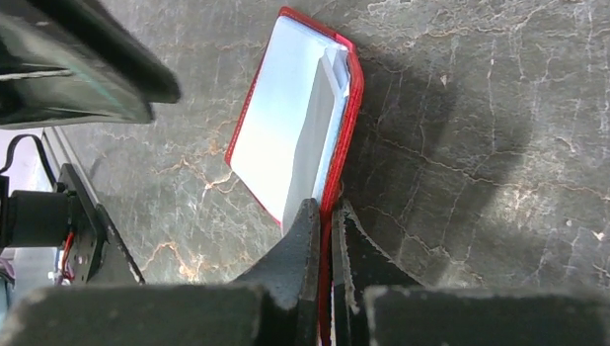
- Is it the case that the point at (485, 81) is closer to the camera than the point at (390, 166)?
- yes
- Tell me the distance from the viewpoint to the point at (442, 274). No need to be exact.
- 159 mm
- Judging by depth only, is the point at (235, 231) nearer to the viewer than the point at (172, 176)?
- yes
- What distance separates the point at (428, 169) from the camera? No need to be exact.
- 169 mm
